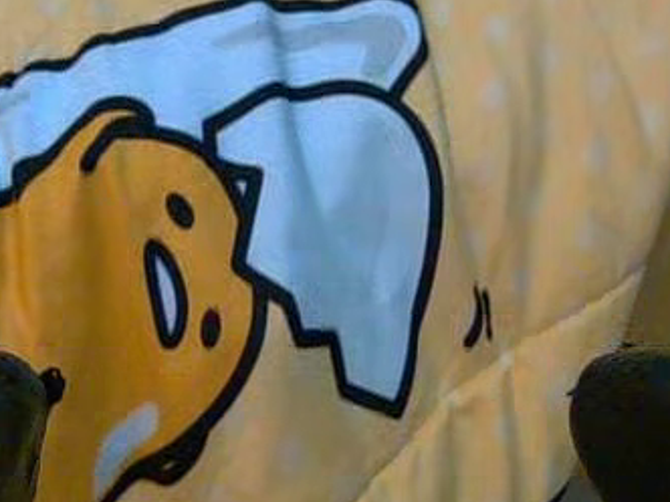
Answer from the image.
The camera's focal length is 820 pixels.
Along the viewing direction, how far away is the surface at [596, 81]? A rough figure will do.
32 centimeters
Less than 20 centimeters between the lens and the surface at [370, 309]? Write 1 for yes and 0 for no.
0
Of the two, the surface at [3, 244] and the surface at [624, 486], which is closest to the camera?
the surface at [624, 486]
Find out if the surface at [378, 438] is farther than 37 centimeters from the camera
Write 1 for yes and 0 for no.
0
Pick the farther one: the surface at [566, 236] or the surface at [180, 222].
the surface at [566, 236]
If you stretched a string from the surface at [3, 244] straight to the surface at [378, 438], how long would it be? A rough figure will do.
14 centimeters
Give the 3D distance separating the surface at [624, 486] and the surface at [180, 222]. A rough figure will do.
19 centimeters
